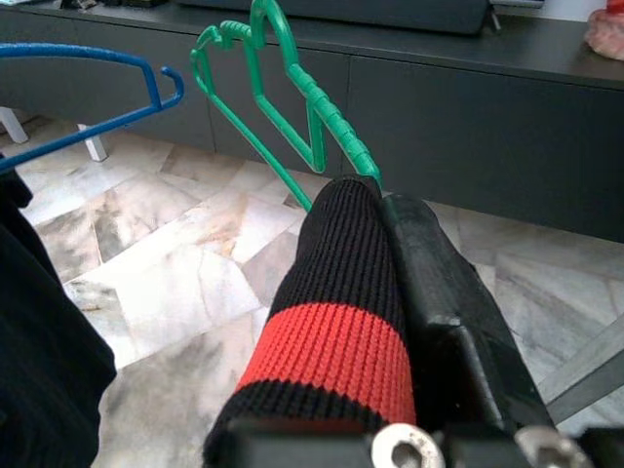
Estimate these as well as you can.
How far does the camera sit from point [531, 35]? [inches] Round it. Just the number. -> 34
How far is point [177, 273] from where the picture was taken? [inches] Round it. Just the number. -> 42
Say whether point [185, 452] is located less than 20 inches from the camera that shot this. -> no
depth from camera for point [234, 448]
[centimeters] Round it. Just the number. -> 6
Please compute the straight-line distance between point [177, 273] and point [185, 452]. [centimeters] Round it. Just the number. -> 46
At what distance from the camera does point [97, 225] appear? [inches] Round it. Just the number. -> 48
